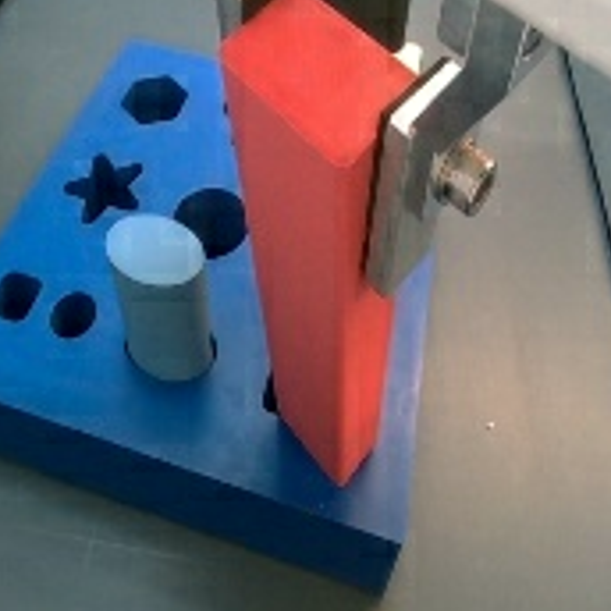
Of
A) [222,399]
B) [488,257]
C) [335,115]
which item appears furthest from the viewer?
[488,257]

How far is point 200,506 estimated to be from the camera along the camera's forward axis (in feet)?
0.830

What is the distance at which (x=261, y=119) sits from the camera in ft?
0.388

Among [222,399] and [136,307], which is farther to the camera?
[222,399]

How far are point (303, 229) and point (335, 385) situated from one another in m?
0.051

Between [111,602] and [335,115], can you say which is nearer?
[335,115]

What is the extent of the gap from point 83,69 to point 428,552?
0.390m

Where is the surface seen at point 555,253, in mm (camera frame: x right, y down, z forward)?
(172, -27, 386)

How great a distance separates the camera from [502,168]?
42.8cm

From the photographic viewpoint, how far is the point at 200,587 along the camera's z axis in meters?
0.260

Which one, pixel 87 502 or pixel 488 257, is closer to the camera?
pixel 87 502

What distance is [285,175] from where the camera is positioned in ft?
0.399

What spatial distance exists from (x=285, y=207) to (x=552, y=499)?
0.233 metres

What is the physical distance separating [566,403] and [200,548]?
0.216 meters

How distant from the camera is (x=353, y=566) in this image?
25.0 cm

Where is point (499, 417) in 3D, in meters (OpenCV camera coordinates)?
(0.110, 0.048, 0.318)

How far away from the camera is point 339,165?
0.106 metres

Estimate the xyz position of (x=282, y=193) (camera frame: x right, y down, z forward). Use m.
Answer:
(-0.005, -0.019, 0.127)

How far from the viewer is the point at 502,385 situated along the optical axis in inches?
12.96

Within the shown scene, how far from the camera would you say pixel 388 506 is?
0.768 ft

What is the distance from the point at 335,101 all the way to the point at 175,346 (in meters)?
0.149

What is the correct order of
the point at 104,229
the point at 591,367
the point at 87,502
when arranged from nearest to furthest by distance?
1. the point at 87,502
2. the point at 104,229
3. the point at 591,367

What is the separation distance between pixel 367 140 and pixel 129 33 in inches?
17.60
